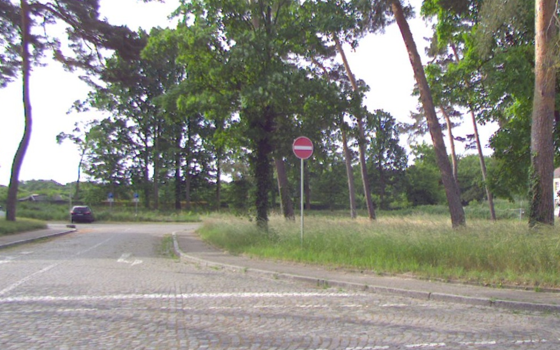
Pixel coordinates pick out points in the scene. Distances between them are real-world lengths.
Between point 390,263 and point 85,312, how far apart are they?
691 cm

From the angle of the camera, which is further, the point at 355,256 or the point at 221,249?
the point at 221,249

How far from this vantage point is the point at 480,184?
2361 cm

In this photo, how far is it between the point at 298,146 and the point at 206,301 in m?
7.28

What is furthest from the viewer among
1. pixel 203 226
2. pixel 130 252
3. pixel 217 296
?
pixel 203 226

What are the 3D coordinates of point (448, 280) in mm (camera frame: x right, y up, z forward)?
(3479, -2087, 11382)

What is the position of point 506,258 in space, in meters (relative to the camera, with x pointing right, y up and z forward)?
(4.75, -1.66, 11.45)

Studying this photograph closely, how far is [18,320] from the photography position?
7.66 metres

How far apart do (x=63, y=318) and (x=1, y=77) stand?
3404cm

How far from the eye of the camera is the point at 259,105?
1907 centimetres

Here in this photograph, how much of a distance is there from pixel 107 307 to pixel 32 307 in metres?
1.05

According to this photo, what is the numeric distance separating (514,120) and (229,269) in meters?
14.7

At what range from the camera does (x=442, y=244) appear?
39.8 feet

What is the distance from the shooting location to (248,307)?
8.80m

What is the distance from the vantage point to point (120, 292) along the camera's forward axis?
1039cm

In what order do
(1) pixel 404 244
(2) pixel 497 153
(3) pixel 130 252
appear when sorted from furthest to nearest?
(2) pixel 497 153 > (3) pixel 130 252 > (1) pixel 404 244

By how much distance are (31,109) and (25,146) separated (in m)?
2.05

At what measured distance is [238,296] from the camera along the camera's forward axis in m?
9.96

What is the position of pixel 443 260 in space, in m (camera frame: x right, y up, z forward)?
(3.57, -1.78, 12.06)

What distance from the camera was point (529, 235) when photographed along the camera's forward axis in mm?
12732

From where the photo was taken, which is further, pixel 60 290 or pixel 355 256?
pixel 355 256

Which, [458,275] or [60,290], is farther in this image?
[458,275]

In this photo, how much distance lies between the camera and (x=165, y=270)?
46.4 ft
